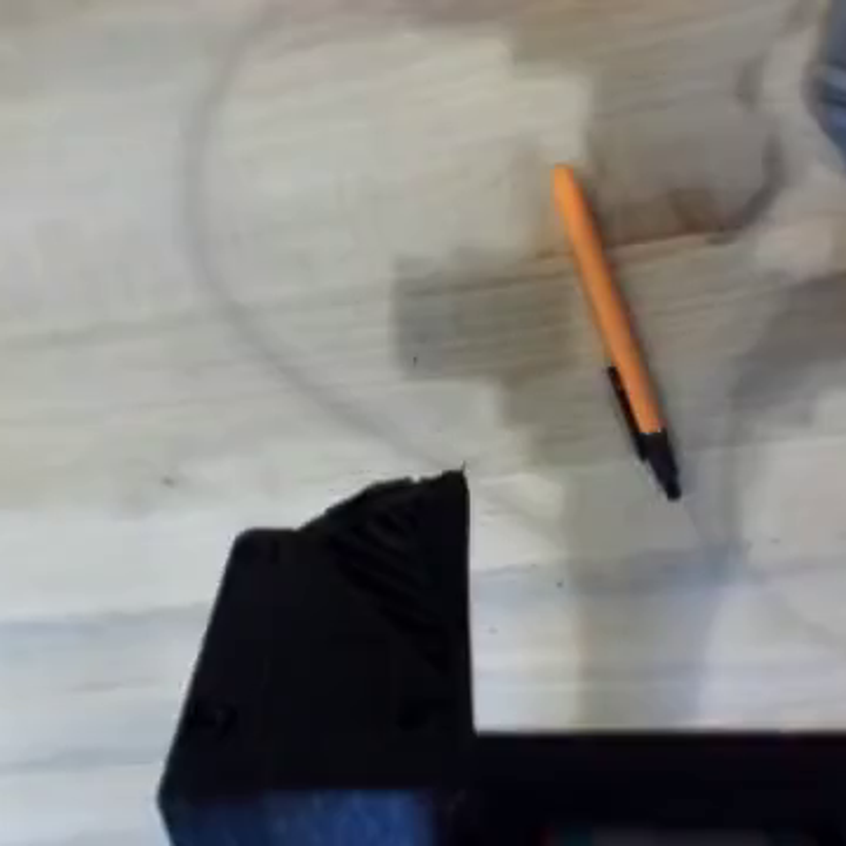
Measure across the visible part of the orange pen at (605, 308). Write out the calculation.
Real size ≈ 14.5 cm
Endpoints: (557, 168), (671, 499)
Size in pixels = sqrt((671 - 557)^2 + (499 - 168)^2) = 350 px
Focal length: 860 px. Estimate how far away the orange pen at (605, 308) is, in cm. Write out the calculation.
Distance = focal length * real size / size in pixels = 860 * 14.5 / 350 = 35.6 cm
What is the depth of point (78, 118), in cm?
33.6
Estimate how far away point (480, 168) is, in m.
0.333
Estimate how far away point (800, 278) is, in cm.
34.0
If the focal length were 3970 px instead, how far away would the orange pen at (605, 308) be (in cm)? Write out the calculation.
Distance = focal length * real size / size in pixels = 3970 * 14.5 / 350 = 164.5 cm
